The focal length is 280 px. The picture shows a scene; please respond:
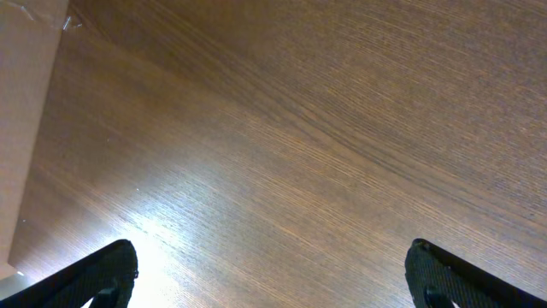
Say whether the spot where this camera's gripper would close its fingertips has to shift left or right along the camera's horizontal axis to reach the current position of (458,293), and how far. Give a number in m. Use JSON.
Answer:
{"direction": "right", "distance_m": 0.048}

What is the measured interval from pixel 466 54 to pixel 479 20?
2.8 cm

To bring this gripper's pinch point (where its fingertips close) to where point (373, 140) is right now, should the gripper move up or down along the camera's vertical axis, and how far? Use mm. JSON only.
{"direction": "up", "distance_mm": 47}

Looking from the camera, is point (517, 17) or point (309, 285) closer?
point (517, 17)

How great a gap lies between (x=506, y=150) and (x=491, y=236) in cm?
7.9

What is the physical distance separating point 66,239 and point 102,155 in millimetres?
150

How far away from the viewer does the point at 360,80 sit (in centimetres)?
26.2

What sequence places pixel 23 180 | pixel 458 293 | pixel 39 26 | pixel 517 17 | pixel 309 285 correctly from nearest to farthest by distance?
pixel 458 293, pixel 517 17, pixel 309 285, pixel 39 26, pixel 23 180

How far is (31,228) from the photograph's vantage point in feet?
1.359

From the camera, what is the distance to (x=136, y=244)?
362 mm

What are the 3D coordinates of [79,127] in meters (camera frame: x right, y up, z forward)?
(-0.258, 0.036, 0.363)

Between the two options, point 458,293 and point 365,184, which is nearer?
point 458,293

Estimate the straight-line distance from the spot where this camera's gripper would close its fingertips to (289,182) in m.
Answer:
0.199

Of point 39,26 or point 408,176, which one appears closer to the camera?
point 408,176

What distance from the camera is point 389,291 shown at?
0.279 meters

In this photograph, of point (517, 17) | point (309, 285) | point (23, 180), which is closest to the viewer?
point (517, 17)

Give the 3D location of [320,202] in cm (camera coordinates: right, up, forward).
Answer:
(4.8, -4.9, 28.7)

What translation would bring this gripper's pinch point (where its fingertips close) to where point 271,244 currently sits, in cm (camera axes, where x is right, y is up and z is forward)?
(-0.2, -6.5, 21.3)

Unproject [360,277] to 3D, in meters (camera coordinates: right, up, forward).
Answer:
(0.089, -0.127, 0.285)

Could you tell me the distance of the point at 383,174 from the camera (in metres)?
0.267

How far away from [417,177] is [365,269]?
107 mm

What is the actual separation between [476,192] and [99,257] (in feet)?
0.939

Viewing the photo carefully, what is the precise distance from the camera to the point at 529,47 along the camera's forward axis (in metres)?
0.224

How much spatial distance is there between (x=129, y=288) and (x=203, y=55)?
26.2cm

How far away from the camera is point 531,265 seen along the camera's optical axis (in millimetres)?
242

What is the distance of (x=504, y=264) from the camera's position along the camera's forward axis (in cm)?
24.8

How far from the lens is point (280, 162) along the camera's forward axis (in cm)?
29.3
